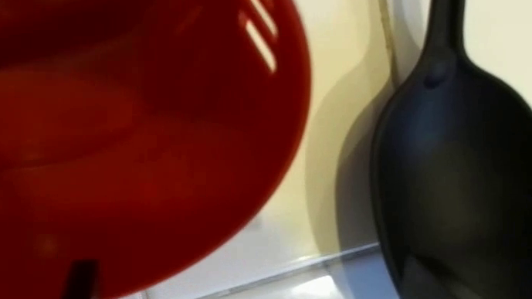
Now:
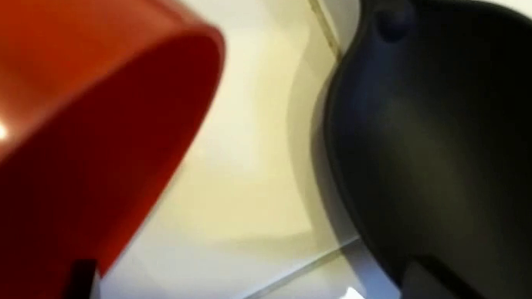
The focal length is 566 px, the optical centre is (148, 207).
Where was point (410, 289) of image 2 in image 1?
on the gripper
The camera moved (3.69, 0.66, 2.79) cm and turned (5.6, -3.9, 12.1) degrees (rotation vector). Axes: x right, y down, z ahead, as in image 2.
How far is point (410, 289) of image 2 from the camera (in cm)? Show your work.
Same point in image 1: it moves with the camera, so can't triangulate
Depth ≈ 15.3 cm
